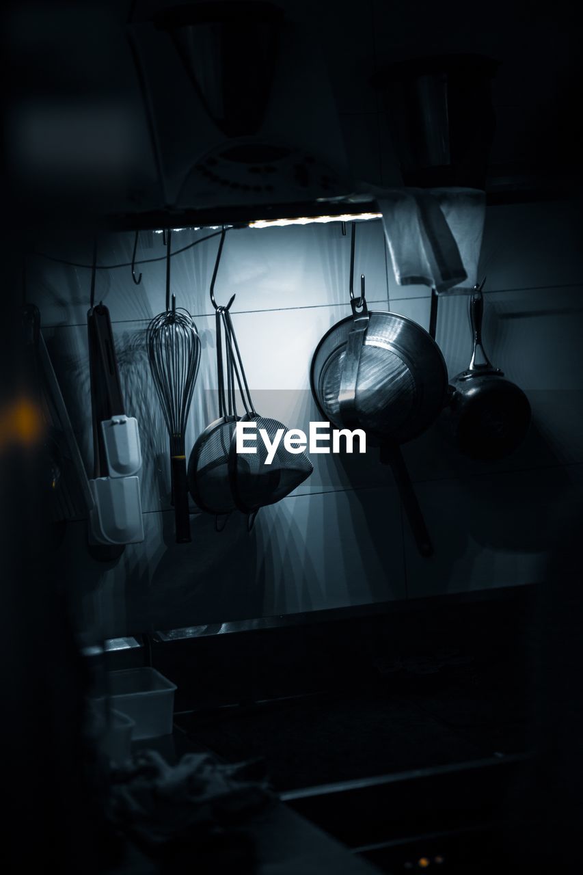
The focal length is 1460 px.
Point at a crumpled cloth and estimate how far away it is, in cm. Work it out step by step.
Position in the image: (182, 797)
Endpoints: (111, 800), (268, 792)
Size in the image = √((268 − 111)² + (800 − 792)²) = 157 px
Real size ≈ 19.7 cm
Depth = focal length × real size / size in the image = 1460 × 19.7 / 157 = 183.2 cm
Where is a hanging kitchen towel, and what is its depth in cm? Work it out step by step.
Position in the image: (432, 234)
Endpoints: (396, 188), (471, 284)
Size in the image = √((471 − 396)² + (284 − 188)²) = 122 px
Real size ≈ 17.4 cm
Depth = focal length × real size / size in the image = 1460 × 17.4 / 122 = 208.2 cm
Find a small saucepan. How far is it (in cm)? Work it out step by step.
Position in the image: (486, 400)
Endpoints: (476, 287), (495, 459)
Size in the image = √((495 − 476)² + (459 − 287)²) = 173 px
Real size ≈ 29.4 cm
Depth = focal length × real size / size in the image = 1460 × 29.4 / 173 = 248.1 cm
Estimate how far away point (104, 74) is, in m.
2.064
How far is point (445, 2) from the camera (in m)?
2.480
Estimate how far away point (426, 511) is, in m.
2.543
